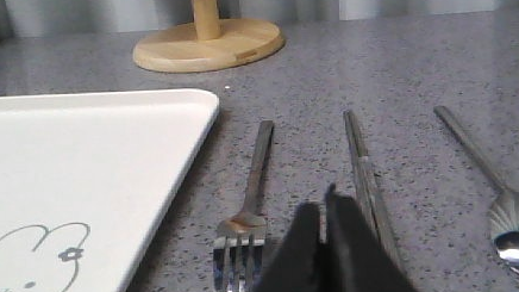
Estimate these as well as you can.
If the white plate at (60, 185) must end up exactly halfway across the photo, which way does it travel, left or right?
right
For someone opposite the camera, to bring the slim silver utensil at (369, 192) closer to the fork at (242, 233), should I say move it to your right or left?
right
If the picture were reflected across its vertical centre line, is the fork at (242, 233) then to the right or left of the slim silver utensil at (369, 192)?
right
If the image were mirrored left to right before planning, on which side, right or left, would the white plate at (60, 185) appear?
right
